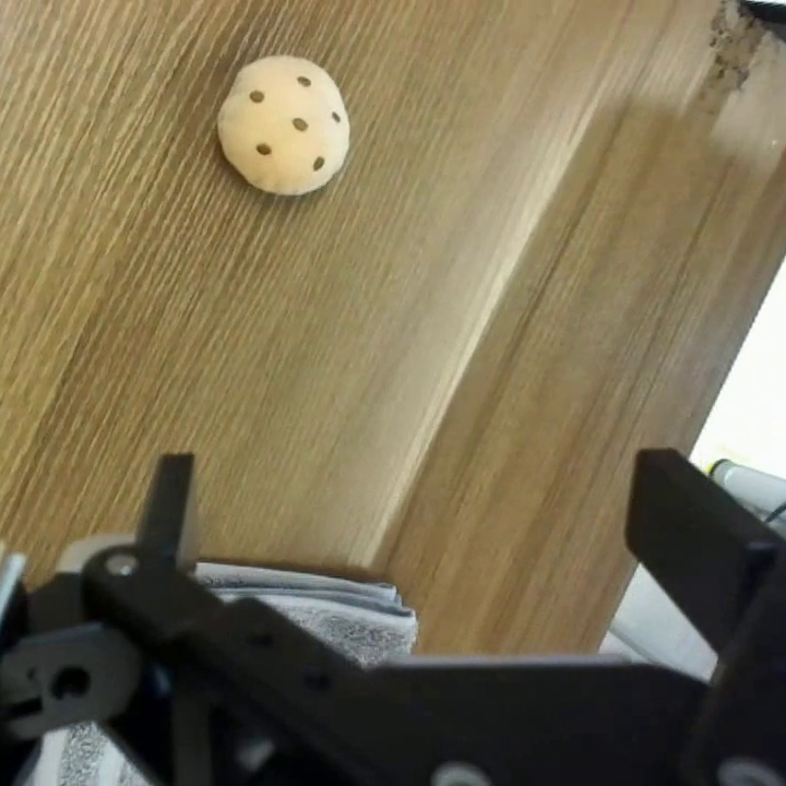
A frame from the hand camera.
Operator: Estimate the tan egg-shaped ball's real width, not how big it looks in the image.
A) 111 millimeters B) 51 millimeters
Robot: B
